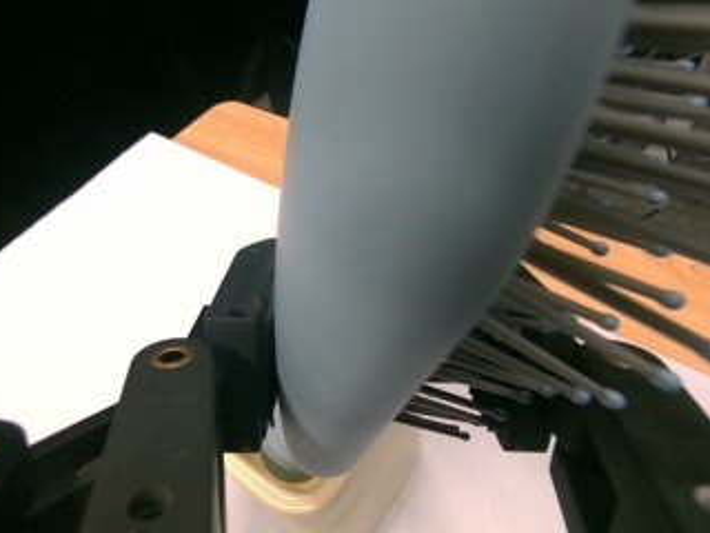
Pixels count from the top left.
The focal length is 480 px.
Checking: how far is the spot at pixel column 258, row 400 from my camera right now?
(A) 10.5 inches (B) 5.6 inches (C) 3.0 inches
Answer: (C)
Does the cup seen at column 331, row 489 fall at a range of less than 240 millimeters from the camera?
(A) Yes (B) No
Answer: (A)
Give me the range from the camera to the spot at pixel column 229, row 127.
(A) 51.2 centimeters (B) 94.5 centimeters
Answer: (A)
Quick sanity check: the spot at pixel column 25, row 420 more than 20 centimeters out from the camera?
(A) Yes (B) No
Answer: (A)
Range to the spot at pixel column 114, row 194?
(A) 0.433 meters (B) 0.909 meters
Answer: (A)
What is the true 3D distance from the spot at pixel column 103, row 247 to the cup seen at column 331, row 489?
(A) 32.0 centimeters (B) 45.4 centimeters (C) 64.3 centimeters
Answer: (A)
